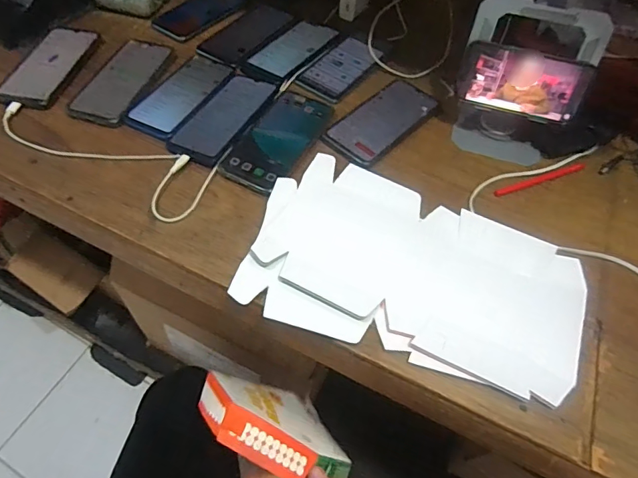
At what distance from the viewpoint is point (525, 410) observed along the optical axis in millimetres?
402

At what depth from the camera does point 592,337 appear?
44.5cm

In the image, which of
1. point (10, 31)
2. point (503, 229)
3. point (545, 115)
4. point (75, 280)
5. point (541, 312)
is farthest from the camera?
point (75, 280)

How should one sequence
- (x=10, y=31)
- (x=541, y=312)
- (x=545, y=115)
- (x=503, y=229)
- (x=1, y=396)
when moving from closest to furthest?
(x=541, y=312) → (x=503, y=229) → (x=545, y=115) → (x=10, y=31) → (x=1, y=396)

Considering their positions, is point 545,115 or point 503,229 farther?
point 545,115

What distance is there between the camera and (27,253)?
965mm

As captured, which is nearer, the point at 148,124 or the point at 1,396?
the point at 148,124

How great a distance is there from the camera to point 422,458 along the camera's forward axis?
92.9 cm

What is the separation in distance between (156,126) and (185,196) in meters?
0.127

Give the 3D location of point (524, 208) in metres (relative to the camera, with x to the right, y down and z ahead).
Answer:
(0.242, -0.036, 0.539)

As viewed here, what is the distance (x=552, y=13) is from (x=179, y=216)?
488 millimetres

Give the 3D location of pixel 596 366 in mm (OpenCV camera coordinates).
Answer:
(255, 116, 430)

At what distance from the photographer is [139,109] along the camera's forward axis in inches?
22.99

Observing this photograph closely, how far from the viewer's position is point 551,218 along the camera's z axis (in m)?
0.536

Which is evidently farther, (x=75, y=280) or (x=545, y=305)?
(x=75, y=280)

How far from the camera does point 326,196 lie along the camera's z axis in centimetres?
52.1

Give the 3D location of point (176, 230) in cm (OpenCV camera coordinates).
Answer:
(-15.8, -1.0, 49.3)

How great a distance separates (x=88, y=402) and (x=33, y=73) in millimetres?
840

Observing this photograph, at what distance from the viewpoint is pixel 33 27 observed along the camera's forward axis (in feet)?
2.180

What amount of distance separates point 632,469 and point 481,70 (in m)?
0.431

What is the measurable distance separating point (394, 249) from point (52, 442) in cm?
104.1

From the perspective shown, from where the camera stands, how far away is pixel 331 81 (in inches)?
25.27

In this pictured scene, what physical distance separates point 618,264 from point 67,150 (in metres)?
0.658
